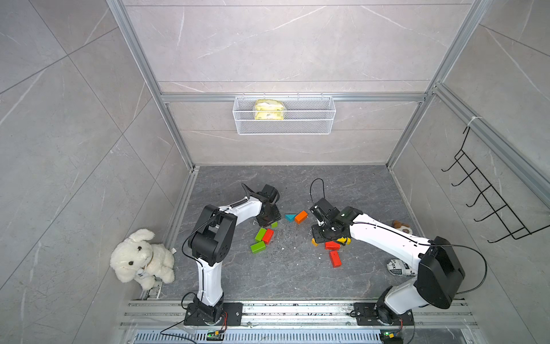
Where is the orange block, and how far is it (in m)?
(301, 216), 0.981 m
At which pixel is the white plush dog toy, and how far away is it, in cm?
(135, 258), 71.0 cm
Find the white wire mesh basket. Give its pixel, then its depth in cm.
(304, 115), 91.6 cm
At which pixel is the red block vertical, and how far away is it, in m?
(335, 260), 0.863 m
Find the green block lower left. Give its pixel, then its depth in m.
(255, 248), 0.888 m
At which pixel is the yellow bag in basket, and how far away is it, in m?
(265, 109), 0.892 m
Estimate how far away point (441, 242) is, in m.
0.46
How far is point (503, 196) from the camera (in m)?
0.64
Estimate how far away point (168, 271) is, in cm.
81.7
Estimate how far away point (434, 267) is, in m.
0.42
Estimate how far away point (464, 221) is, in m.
0.79
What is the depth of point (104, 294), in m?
0.67
